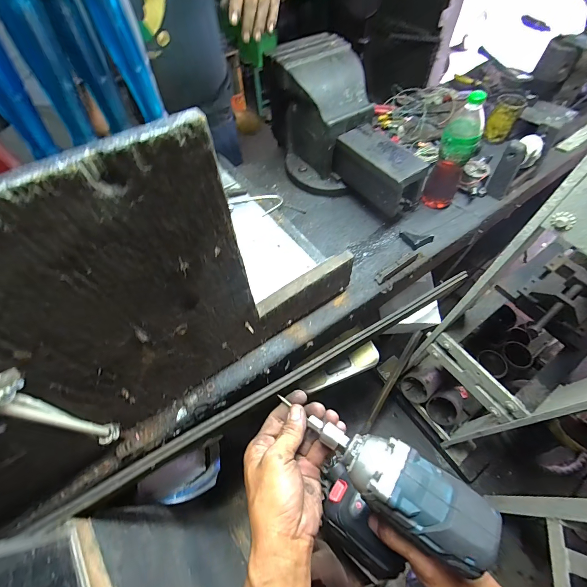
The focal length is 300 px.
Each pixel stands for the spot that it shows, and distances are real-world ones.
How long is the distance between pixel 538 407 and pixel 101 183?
997 mm

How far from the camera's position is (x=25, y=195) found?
21.0 centimetres

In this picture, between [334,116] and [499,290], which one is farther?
[499,290]

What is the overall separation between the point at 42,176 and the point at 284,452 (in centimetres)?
30.0

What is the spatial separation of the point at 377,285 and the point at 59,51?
61.0 cm

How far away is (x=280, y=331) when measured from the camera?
0.61 m

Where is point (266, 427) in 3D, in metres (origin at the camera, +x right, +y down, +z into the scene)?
(-0.031, 0.154, 0.344)

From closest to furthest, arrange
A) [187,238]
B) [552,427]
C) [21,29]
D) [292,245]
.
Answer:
[21,29], [187,238], [292,245], [552,427]

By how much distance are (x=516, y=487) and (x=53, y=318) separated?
65.29 inches

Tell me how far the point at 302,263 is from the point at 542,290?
2.184 ft

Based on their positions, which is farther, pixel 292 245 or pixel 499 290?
pixel 499 290

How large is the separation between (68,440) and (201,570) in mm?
536

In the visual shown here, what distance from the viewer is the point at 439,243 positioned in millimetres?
751

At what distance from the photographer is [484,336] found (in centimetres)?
126.2

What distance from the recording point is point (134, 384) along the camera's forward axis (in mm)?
433

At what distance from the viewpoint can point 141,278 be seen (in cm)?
31.5

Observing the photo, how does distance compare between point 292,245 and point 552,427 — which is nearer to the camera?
point 292,245

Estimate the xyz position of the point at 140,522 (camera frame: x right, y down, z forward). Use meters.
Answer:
(-0.319, 0.478, 0.627)

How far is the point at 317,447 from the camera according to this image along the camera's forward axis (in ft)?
1.09

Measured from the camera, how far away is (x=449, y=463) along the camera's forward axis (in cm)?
122.6

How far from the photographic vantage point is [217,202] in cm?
31.2

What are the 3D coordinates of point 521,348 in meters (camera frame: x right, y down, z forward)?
(0.918, 0.224, 1.209)

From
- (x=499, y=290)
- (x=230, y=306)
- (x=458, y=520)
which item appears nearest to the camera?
(x=458, y=520)
